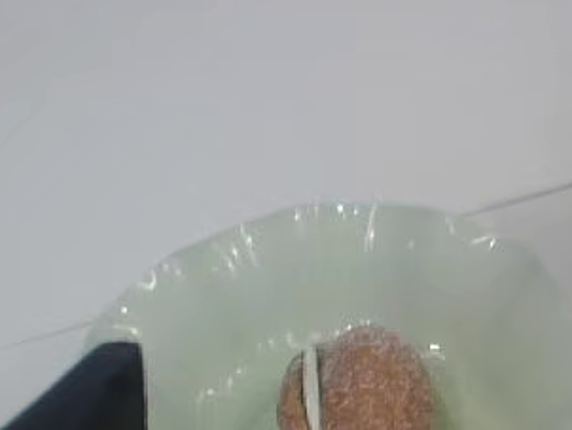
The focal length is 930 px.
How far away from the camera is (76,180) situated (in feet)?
1.988

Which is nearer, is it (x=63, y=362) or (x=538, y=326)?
(x=538, y=326)

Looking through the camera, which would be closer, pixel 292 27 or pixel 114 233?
pixel 114 233

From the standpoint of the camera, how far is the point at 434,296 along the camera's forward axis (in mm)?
444

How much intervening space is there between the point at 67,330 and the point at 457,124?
10.76 inches

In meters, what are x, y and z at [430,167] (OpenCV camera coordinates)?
(0.089, -0.029, 0.566)

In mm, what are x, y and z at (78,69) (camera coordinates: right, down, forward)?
(-160, -113, 730)

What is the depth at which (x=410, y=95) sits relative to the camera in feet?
2.080

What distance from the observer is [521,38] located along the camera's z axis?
67.7 centimetres

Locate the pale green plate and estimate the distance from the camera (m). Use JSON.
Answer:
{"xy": [508, 345], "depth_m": 0.410}

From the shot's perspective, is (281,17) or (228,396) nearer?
(228,396)

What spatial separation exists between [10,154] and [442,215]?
0.328 m

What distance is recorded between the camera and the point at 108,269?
53.3cm

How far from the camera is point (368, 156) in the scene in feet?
1.917

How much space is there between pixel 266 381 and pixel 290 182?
0.162m

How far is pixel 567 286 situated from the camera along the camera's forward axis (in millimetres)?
471

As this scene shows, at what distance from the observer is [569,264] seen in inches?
19.06

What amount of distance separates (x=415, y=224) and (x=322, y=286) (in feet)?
0.180
